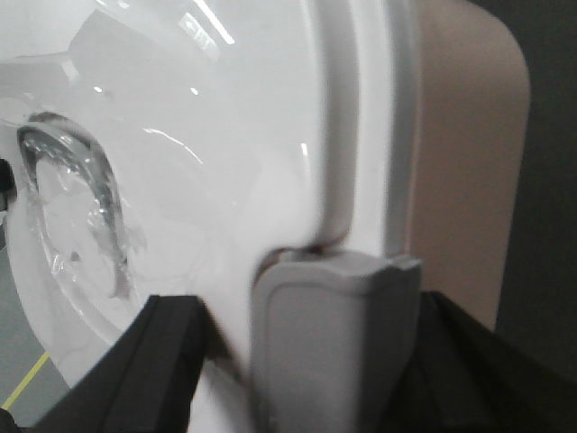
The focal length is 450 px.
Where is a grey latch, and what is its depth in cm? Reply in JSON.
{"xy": [335, 315], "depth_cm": 7.3}
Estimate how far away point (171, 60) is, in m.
0.093
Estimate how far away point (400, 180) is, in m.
0.079
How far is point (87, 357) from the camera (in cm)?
20.5
